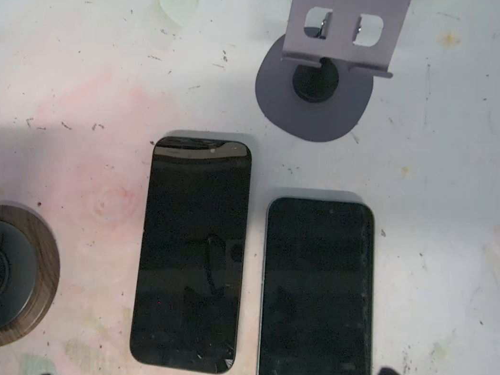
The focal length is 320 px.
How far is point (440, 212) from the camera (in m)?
0.22
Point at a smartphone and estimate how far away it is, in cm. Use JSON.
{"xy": [195, 228], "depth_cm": 22.7}
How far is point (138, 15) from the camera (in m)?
0.26
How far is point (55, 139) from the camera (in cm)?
25.1
